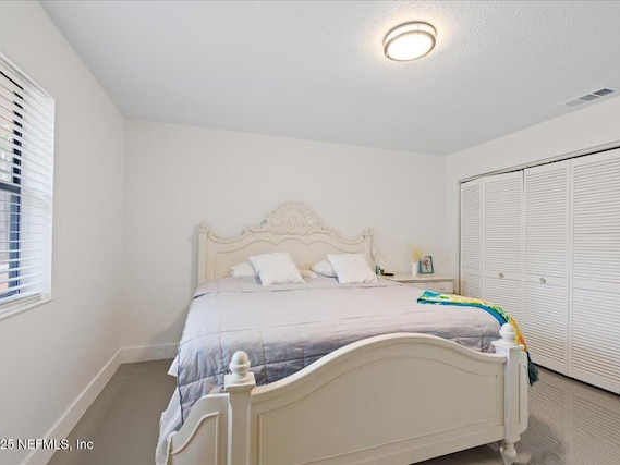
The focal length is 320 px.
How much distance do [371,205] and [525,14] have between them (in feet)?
8.37

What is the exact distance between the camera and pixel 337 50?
1.92 m

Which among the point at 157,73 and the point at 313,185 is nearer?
the point at 157,73

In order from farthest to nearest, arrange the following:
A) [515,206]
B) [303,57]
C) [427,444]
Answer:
[515,206] > [303,57] > [427,444]

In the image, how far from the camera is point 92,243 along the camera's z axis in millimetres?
2353

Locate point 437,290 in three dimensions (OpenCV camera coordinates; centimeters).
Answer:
(153, 69, 371)

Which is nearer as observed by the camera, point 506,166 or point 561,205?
point 561,205

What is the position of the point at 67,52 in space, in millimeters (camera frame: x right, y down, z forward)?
(-1437, -1067, 1932)

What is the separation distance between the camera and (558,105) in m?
2.57

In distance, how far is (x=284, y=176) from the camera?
3623 mm

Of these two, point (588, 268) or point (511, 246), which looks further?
point (511, 246)

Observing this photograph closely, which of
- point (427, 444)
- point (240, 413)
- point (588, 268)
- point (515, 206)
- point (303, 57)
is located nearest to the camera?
point (240, 413)

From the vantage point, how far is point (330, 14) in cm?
162

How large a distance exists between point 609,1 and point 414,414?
7.24 feet

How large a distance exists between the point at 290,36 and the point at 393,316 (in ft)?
5.57

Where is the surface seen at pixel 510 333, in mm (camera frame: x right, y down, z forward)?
(1104, 556, 1695)

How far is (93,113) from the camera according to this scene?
2341 millimetres

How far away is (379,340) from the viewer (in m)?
1.47

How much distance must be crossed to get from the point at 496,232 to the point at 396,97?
2017 mm

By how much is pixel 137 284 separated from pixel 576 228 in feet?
13.5

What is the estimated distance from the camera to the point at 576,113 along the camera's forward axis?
8.80 ft

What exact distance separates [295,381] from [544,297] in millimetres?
2851

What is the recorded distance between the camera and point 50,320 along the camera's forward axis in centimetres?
176
